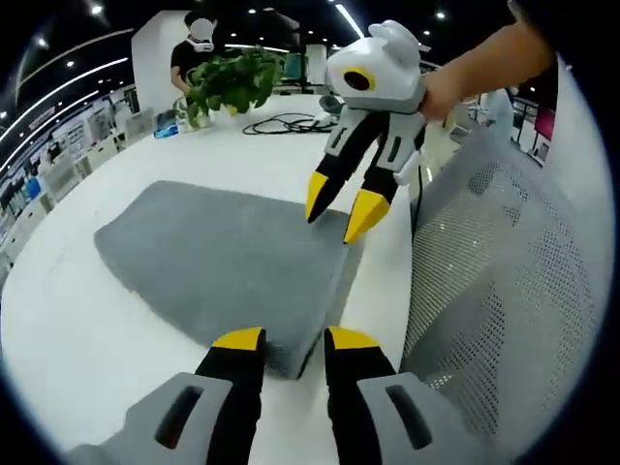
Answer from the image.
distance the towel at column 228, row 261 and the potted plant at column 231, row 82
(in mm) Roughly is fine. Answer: 591 mm
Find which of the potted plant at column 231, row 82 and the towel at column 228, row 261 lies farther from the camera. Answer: the potted plant
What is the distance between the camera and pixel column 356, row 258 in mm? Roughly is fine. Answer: 212 mm
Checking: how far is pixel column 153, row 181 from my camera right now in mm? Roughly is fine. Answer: 359 mm
